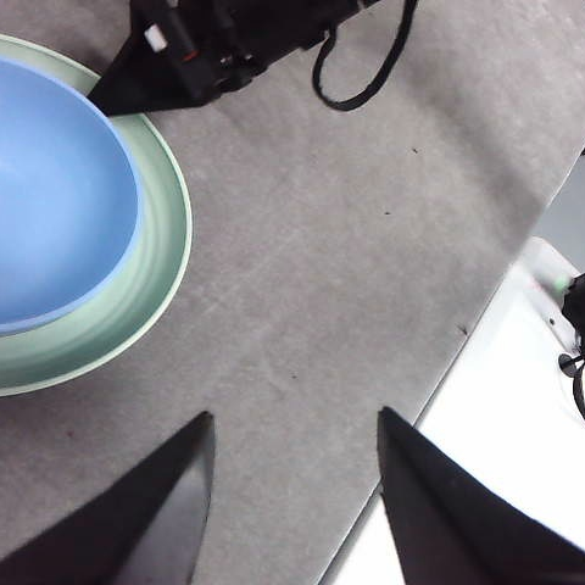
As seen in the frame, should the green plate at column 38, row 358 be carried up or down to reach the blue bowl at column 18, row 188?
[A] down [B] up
[B]

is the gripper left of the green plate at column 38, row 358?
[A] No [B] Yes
[A]

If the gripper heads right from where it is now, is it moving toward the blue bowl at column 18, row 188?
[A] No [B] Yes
[A]

